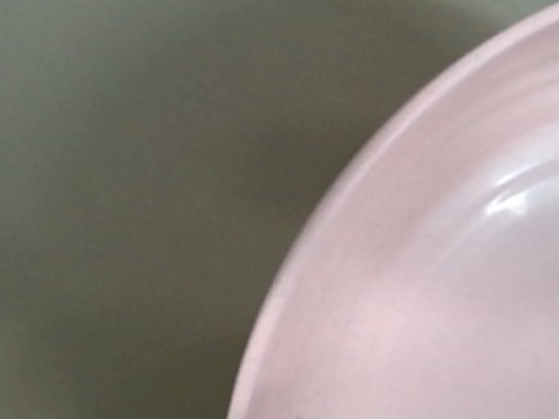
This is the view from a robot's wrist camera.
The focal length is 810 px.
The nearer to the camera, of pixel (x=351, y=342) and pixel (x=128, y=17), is pixel (x=351, y=342).
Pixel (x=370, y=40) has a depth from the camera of 27.6 centimeters.
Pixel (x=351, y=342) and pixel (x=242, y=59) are 12.5 centimeters apart.
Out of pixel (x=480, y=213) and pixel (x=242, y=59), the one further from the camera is pixel (x=242, y=59).
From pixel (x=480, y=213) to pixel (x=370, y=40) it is 10.5 centimeters.
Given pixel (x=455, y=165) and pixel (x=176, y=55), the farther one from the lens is pixel (x=176, y=55).
